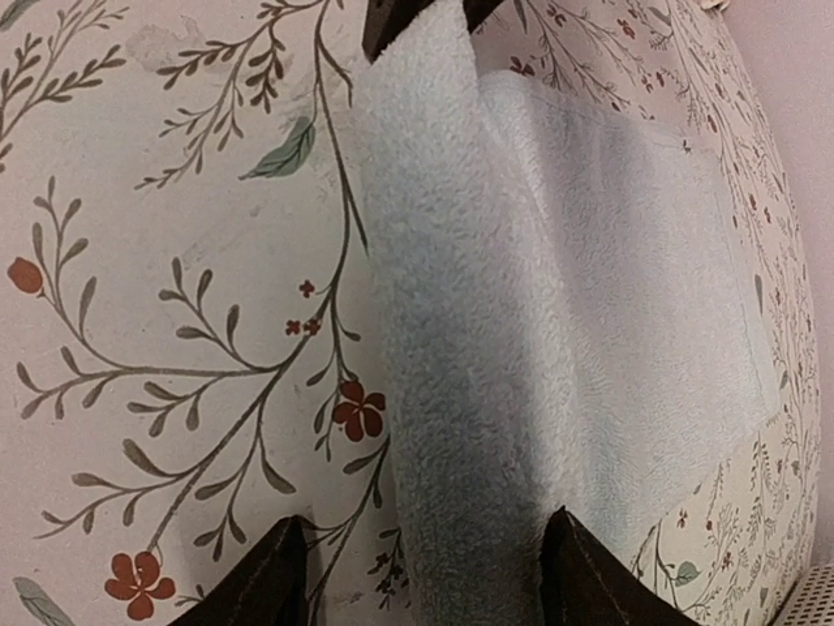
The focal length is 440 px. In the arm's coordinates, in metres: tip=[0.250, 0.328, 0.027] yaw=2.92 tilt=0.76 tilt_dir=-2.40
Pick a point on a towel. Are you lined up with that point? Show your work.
Towel: at (609, 416)
Spot straight below the gripper: (425, 537)
Offset right in the image: about 0.083 m
Offset up in the image: about 0.022 m
Image right, in the arm's axes = (cos(yaw), sin(yaw)) = (cos(2.92), sin(2.92)) = (-0.976, 0.220)
Image up, in the arm's axes = (-sin(yaw), cos(yaw)) = (-0.220, -0.976)
Move = offset right * image right + offset up * image up = 0.083 * (-0.976, 0.220) + 0.022 * (-0.220, -0.976) = (-0.086, -0.003) m
Goal = tip + move = (0.250, 0.328) + (-0.086, -0.003) = (0.164, 0.325) m
Distance to move = sqrt((-0.086)^2 + (-0.003)^2) = 0.086 m
Lined up (within 0.02 m)? 0.086 >= 0.02, so no
